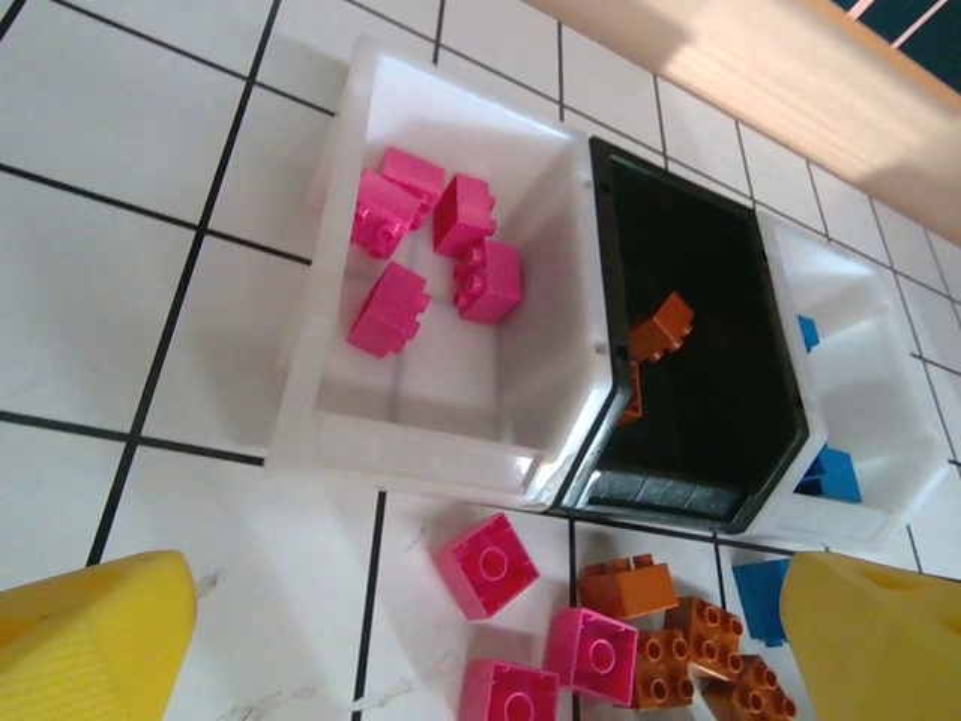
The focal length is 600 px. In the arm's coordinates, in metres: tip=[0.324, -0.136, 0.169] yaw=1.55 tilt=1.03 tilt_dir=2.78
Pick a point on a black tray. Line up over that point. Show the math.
Black tray: at (706, 421)
Going straight down, the gripper lands at: (274, 630)
Gap right in the picture ≈ 0.215 m
Gap up in the picture ≈ 0.113 m
Picture right, in the arm's axes = (cos(yaw), sin(yaw)) = (cos(1.55), sin(1.55)) = (0.021, 1.000)
Picture up, in the arm's axes = (-sin(yaw), cos(yaw)) = (-1.000, 0.021)
Move = gap right × picture right + gap up × picture up = 0.215 × (0.021, 1.000) + 0.113 × (-1.000, 0.021) = (-0.108, 0.217) m
Target = tip + move = (0.324, -0.136) + (-0.108, 0.217) = (0.216, 0.081) m
Length of the move = √((-0.108)² + 0.217²) = 0.242 m
Lined up to begin with (within 0.02 m)? 0.242 ≥ 0.02, so no
